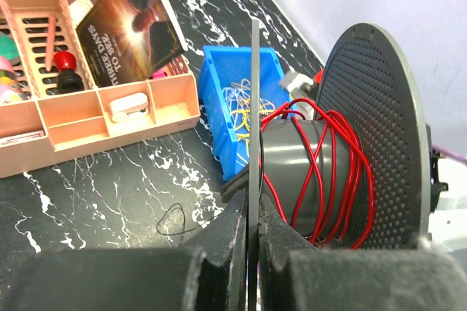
### Pushing it toward the image centre, which direction does the peach organizer seen at <71, 116> go: left or right?
Right

### Suppose the image is cut in two down the middle and only the right piece is saved. Is the white stapler in the saved piece?
No

### Bucketing x into two bins where bin 0 is the right half, which does the book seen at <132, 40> fall in, column 0 or column 1?
Column 1

